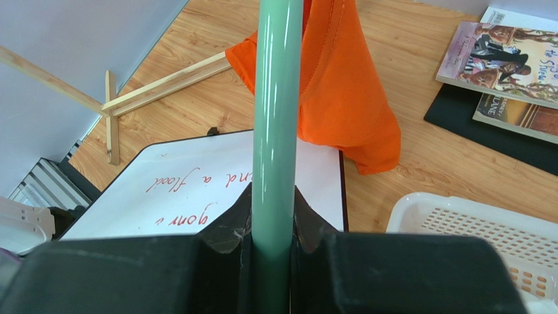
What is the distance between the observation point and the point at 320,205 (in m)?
0.346

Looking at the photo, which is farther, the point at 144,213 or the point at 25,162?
the point at 25,162

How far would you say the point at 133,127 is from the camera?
68.5 cm

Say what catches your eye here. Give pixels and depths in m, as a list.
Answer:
- wooden table (401, 76): 0.541 m

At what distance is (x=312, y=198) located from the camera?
359 millimetres

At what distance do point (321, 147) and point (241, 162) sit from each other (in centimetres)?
13.4

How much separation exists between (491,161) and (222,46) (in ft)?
1.982

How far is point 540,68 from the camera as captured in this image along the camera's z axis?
0.442 meters

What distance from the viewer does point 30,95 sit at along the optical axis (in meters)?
0.646

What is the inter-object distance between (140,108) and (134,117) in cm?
2.7

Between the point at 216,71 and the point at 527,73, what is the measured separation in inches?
23.02

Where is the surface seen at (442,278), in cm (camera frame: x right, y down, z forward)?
(1.9, 1.4, 3.2)

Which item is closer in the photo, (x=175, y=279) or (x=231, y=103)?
(x=175, y=279)

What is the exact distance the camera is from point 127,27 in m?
0.743

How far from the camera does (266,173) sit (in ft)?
0.260

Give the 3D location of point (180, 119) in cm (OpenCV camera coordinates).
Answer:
(-22.2, -8.5, 65.3)

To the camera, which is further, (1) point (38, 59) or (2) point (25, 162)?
(2) point (25, 162)

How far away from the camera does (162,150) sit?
583 millimetres
